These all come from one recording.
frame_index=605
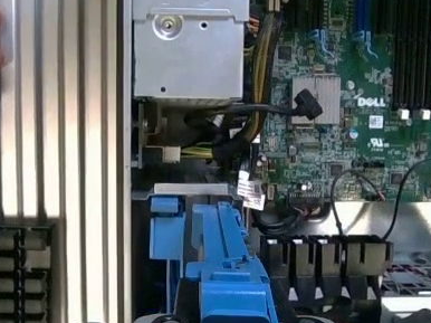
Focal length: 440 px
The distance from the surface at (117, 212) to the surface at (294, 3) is 251 millimetres.
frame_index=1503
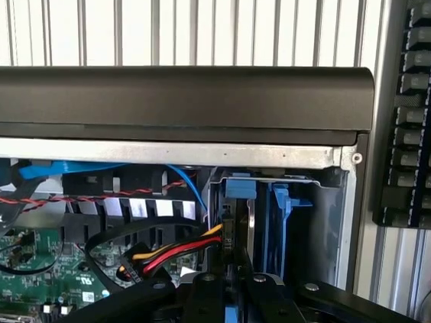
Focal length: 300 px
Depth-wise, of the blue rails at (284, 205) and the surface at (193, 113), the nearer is the surface at (193, 113).
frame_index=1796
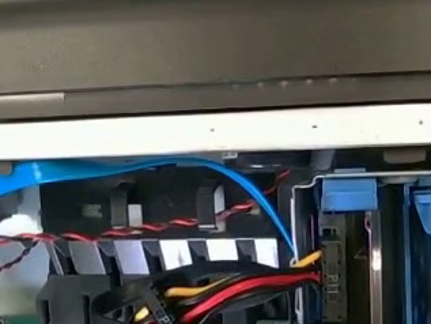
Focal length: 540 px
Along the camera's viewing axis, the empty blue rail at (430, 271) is 177 millimetres out.
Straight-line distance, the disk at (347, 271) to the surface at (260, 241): 61 millimetres.
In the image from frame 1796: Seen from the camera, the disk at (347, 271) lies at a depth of 161 millimetres.
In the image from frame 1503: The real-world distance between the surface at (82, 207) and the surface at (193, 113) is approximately 143 millimetres.
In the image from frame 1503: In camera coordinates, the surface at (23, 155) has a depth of 154 millimetres.
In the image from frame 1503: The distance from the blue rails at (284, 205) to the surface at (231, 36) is 205 millimetres.
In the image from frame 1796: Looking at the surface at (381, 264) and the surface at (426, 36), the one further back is the surface at (381, 264).
